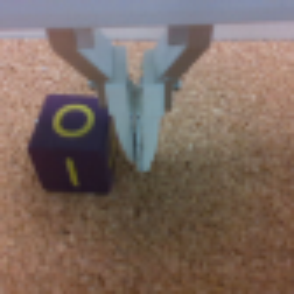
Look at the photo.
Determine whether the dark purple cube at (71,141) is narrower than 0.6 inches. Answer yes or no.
No.
